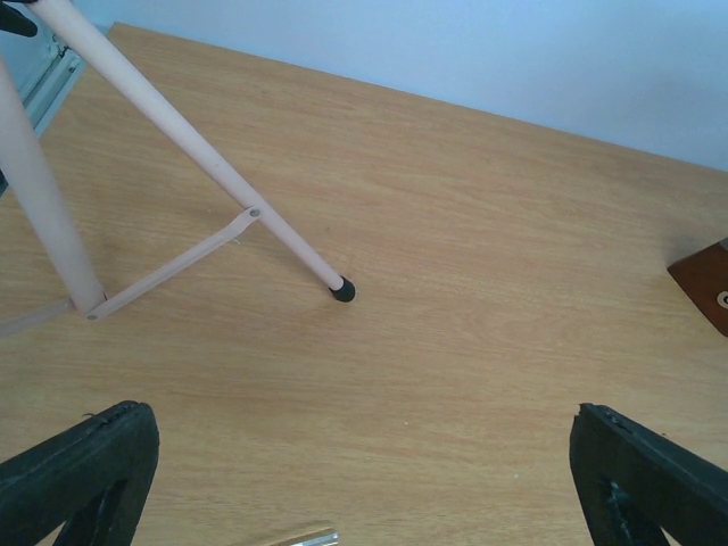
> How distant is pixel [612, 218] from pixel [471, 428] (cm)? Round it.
approx 38 centimeters
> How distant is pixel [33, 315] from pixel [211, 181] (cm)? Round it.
approx 20 centimeters
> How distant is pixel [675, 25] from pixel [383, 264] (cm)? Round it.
approx 48 centimeters
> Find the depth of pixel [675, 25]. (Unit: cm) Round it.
About 55 centimeters.
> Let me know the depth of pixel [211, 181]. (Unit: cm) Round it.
Looks like 45 centimeters.
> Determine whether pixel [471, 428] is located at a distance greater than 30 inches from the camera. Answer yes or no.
No
